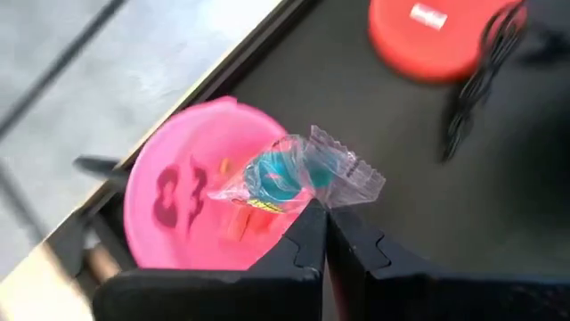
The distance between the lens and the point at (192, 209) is 11 inches.
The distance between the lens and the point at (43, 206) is 53 inches.
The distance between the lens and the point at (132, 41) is 54 inches.
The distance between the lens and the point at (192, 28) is 52 inches.
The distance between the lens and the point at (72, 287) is 13 inches.
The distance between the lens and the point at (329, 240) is 3 inches.
